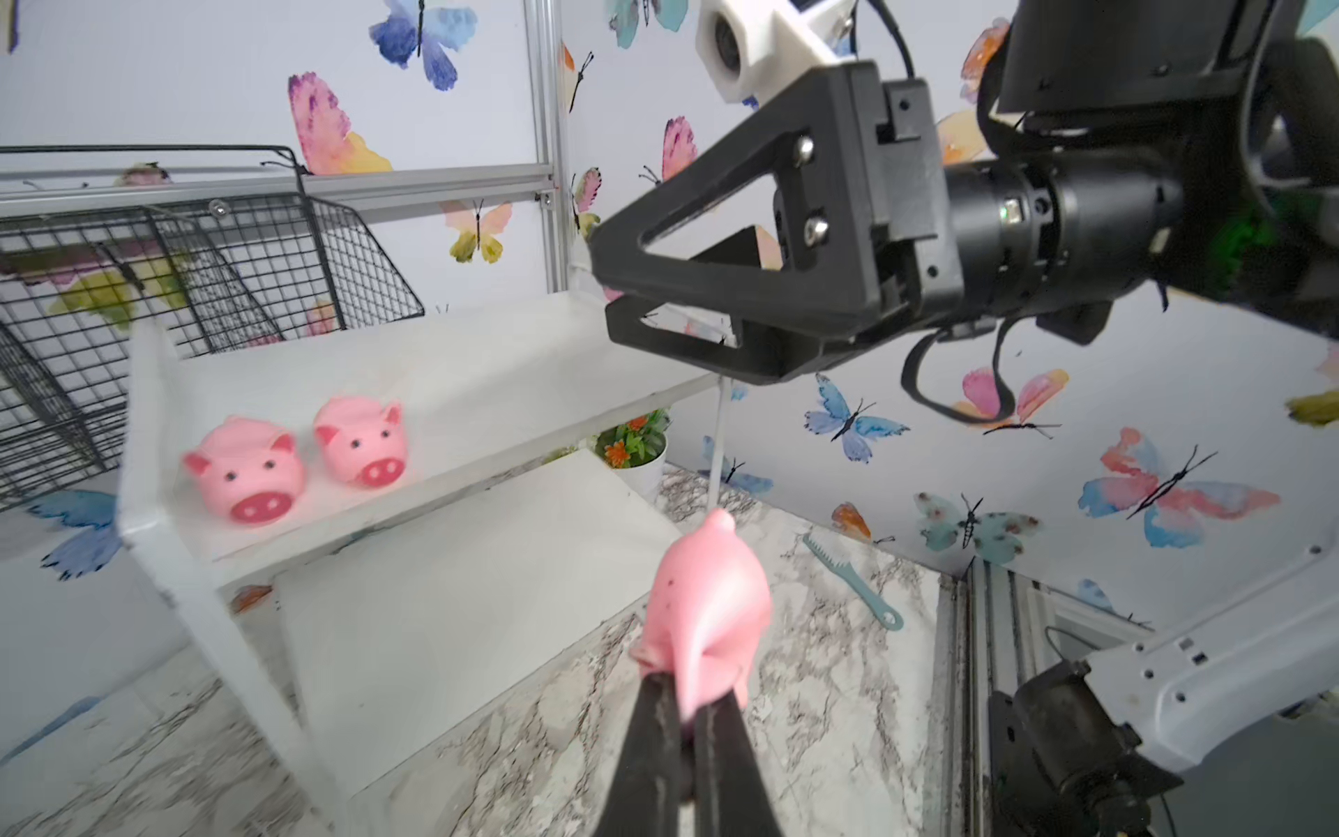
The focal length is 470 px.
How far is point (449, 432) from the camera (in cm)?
23.8
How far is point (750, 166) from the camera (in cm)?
11.3
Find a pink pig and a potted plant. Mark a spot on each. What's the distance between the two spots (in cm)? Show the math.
Pink pig: pixel (244, 463), depth ~ 17.3 cm
Potted plant: pixel (630, 446), depth ~ 59.8 cm
Offset across the image ~ 10.2 cm
Depth offset = 59.8 - 17.3 = 42.5 cm
Distance = sqrt(offset across the image**2 + depth offset**2) = sqrt(10.2**2 + 42.5**2) = 43.7 cm
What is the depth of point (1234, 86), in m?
0.117
